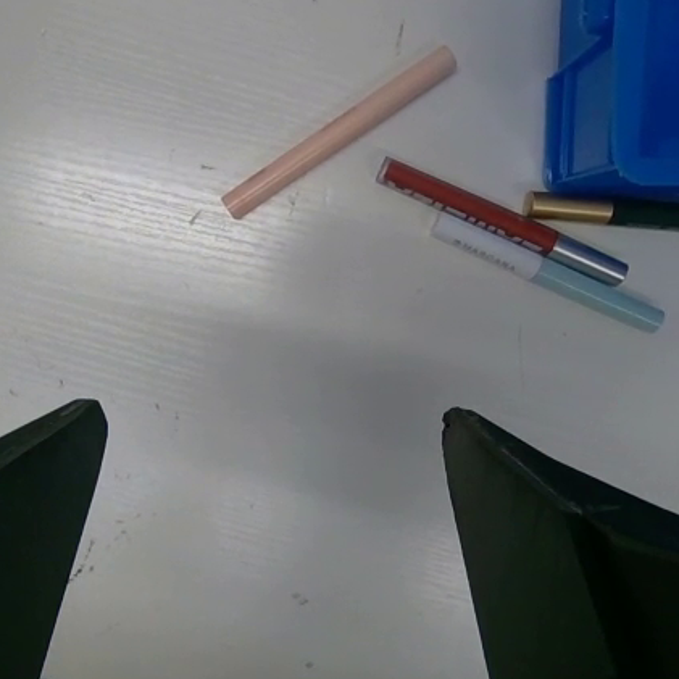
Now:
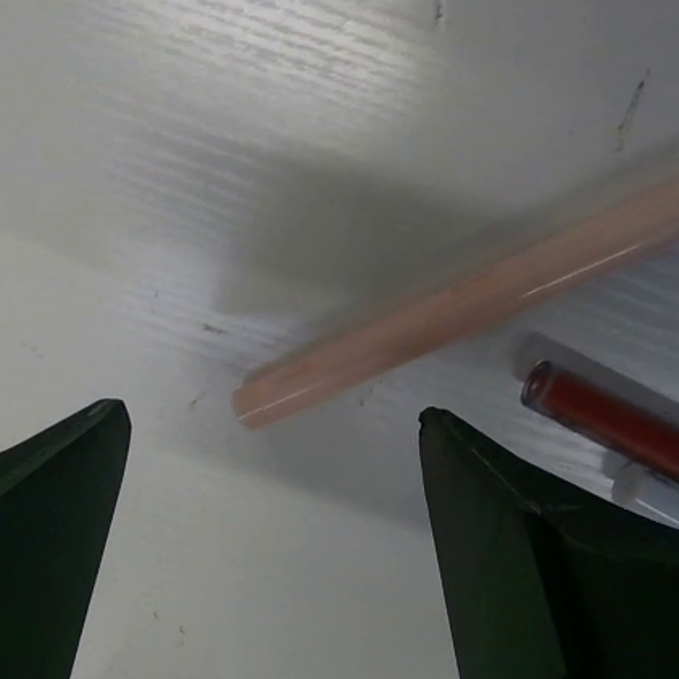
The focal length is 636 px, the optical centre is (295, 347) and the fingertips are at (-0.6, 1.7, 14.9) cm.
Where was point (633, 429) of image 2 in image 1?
[432, 186]
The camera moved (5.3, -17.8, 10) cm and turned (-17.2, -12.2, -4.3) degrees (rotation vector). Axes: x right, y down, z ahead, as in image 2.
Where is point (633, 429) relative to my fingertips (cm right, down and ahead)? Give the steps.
Match in image 1: (432, 186)
Lens distortion: small
Corrected for the turn = (432, 186) rotated by (17.2, 12.2, 4.3) degrees = (638, -46)
Parallax in y = -46 - 429 = -475 px
Pixels from centre = -46 - 347 = -393 px
Depth = (focal length * move down - pixels from centre * move ahead) / parallax = (636 * (-17.8) - (-393) * 10) / (-475) = (-11320.8 - (-3930)) / (-475) = -7390.8 / (-475) = 15.6 cm
Right of the camera = (x - centre x) * depth / focal length = (633 - 295) * 15.6 / 636 = 8.3 cm
Down from the camera = (y - centre y) * depth / focal length = (429 - 347) * 15.6 / 636 = 2.0 cm
From the fingertips = (right, down, depth) - fingertips = (8.3, 2.0, 15.6) - (-0.6, 1.7, 14.9) = (8.9, 0.3, 0.7) cm
Would the fingertips close on that exact spot? no
